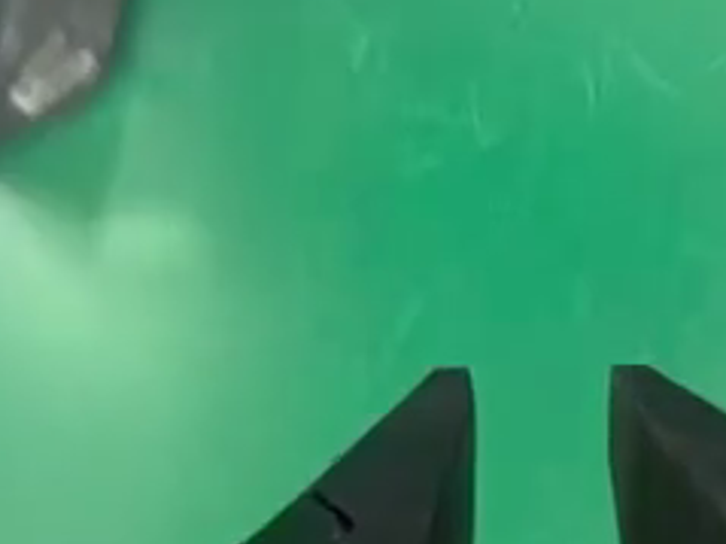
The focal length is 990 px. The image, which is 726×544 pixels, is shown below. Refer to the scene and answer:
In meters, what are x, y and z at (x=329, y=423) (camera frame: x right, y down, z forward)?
(-0.008, 0.038, 0.249)

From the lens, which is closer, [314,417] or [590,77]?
[590,77]

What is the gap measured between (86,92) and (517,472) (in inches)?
10.46

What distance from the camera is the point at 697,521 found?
0.076 meters

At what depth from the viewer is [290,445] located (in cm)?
25.6

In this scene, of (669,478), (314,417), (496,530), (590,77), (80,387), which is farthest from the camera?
(80,387)

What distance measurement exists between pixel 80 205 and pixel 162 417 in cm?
11.3

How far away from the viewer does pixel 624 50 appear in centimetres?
22.9

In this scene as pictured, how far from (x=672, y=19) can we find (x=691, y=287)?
6.8 centimetres

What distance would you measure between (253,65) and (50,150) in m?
0.116

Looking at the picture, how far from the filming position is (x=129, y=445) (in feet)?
0.984

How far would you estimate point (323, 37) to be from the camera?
31.1cm

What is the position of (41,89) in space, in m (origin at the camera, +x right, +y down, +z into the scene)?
(-0.125, -0.072, 0.396)

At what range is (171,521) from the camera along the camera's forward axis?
0.276 m

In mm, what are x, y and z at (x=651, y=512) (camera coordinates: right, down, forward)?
(26, 21, 87)

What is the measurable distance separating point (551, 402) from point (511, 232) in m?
0.044

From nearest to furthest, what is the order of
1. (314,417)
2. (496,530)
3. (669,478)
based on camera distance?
(669,478), (496,530), (314,417)

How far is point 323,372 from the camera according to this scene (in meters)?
0.257

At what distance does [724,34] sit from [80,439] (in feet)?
0.737

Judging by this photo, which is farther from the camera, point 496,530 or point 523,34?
point 523,34

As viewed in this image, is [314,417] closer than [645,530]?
No

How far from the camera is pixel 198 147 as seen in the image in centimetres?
33.5

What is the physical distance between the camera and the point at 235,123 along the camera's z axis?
0.325 metres
